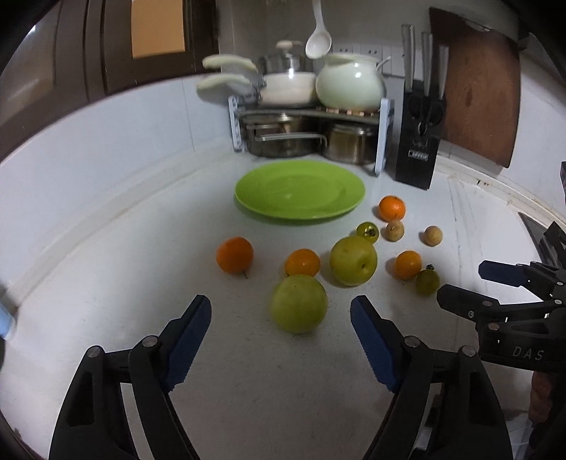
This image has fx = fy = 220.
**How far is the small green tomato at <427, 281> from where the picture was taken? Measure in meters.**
~0.184 meters

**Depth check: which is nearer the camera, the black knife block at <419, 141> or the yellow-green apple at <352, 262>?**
The yellow-green apple

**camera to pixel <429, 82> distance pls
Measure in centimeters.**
~23.7 centimeters

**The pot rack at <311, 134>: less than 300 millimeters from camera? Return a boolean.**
False

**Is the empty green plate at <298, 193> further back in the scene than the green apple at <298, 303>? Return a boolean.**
True

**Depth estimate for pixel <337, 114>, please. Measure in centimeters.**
~37.6 centimeters

